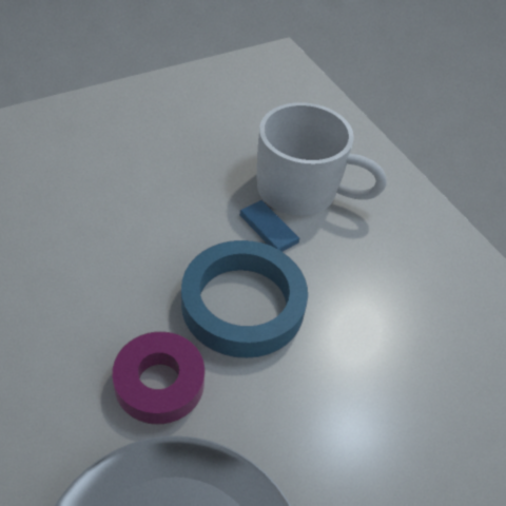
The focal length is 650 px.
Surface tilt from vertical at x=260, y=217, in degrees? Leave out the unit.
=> 90
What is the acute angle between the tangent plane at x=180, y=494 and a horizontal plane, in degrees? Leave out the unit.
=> 0
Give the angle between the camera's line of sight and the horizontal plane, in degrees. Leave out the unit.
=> 50
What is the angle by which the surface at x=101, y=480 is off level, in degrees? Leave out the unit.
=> 23
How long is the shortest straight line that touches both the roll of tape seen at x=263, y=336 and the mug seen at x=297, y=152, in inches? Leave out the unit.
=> 2.5
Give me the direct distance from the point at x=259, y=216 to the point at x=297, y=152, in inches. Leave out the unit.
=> 3.9
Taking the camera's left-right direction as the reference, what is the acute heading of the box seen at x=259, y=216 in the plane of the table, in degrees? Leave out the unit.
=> 53
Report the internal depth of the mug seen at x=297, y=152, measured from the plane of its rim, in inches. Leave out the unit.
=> 2.6
